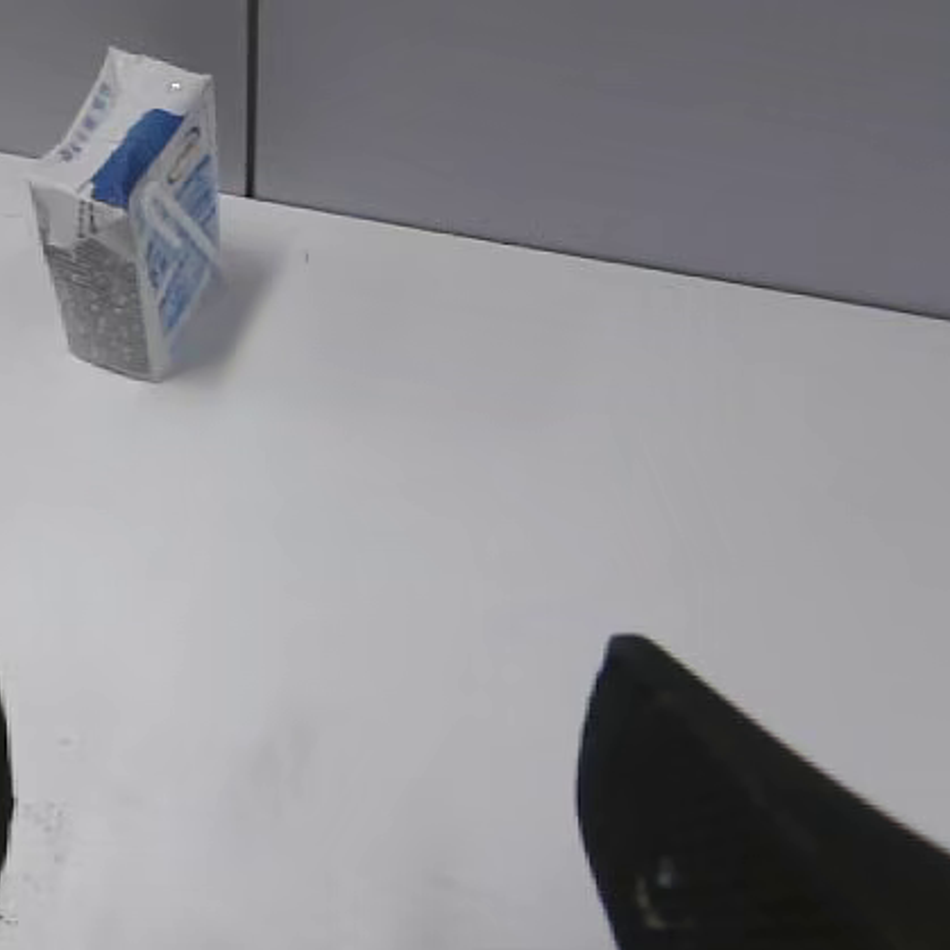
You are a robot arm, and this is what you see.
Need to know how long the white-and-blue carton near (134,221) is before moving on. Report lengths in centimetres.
I'd say 11.5 centimetres.
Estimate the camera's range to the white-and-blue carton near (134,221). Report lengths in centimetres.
Looks like 35.2 centimetres.
